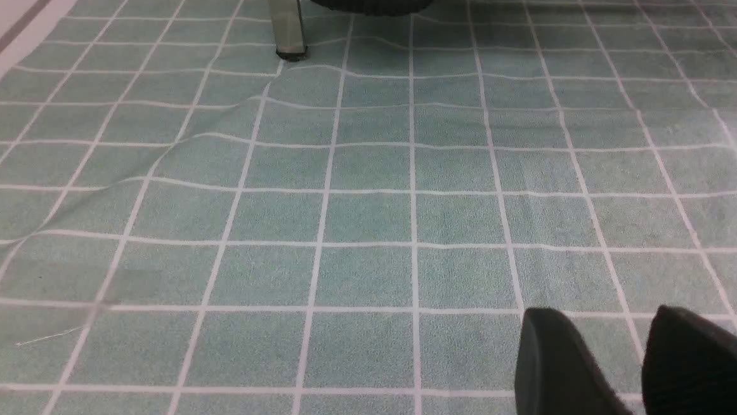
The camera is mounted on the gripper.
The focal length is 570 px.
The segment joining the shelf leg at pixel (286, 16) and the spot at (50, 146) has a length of 6.7 inches.
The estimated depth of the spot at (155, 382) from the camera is 9.3 inches.
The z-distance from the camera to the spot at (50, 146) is 13.7 inches.
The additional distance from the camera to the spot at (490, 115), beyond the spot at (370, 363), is 4.8 inches.
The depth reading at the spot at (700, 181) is 12.3 inches.
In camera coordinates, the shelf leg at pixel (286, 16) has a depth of 15.5 inches.
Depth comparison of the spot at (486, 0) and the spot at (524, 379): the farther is the spot at (486, 0).
